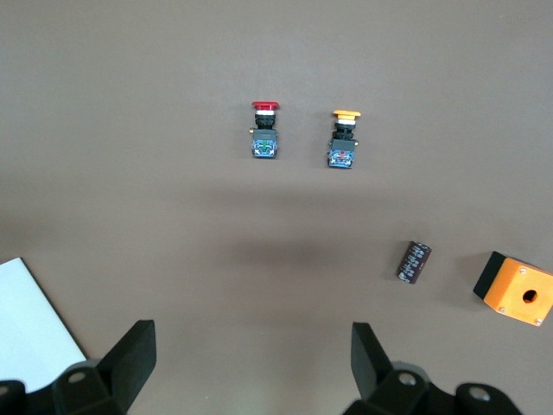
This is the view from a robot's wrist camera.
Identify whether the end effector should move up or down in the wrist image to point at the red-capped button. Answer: Up.
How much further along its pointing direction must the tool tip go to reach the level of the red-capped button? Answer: 32.3 centimeters.
